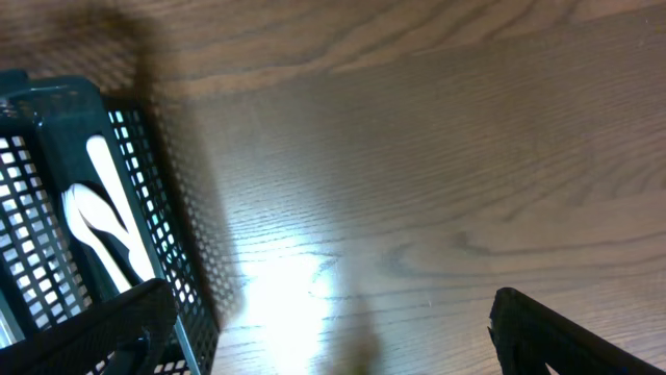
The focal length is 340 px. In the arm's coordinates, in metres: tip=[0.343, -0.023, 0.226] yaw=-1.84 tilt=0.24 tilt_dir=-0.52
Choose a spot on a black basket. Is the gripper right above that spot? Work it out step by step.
Black basket: pixel (56, 113)
Spot straight below the gripper: (316, 172)
Offset right in the image ≈ -0.230 m
Offset up in the image ≈ 0.056 m
Image right, in the arm's axes = (cos(yaw), sin(yaw)) = (cos(-1.84), sin(-1.84)) = (-0.266, -0.964)
Image up, in the arm's axes = (-sin(yaw), cos(yaw)) = (0.964, -0.266)
Move = offset right × image right + offset up × image up = -0.230 × (-0.266, -0.964) + 0.056 × (0.964, -0.266) = (0.115, 0.207) m
New position = tip + move = (0.343, -0.023) + (0.115, 0.207) = (0.458, 0.184) m
Length of the move = √(0.115² + 0.207²) = 0.237 m
Lined up (within 0.02 m)? 0.237 ≥ 0.02, so no
